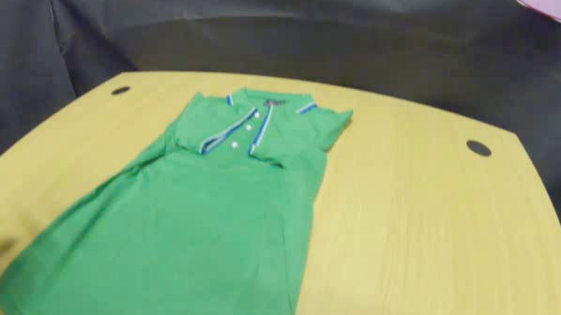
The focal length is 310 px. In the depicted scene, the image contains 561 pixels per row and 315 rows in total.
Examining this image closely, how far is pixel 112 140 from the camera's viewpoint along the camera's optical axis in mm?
483

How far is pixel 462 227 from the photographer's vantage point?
313 mm

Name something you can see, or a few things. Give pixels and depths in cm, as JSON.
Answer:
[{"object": "shirt", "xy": [184, 249], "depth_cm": 28.2}]

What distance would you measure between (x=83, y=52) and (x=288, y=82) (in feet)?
2.064

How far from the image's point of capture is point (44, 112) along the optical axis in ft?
2.597

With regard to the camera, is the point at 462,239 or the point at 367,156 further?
the point at 367,156

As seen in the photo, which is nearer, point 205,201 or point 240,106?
point 205,201

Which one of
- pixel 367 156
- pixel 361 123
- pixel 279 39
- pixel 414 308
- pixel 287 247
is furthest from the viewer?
pixel 279 39

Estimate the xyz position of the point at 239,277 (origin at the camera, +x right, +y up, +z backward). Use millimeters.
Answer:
(-38, -125, -255)

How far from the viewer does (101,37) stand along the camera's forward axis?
2.419ft

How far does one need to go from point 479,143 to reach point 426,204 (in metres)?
0.278

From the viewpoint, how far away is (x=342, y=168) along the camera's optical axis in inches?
16.16

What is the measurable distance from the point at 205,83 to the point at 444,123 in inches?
21.50

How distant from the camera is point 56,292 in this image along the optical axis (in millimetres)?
221

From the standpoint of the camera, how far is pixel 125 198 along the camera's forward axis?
344 millimetres

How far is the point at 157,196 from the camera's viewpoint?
1.148 ft

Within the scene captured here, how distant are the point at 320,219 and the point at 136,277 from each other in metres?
0.209

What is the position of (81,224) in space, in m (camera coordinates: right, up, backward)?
(-0.240, -0.078, -0.297)
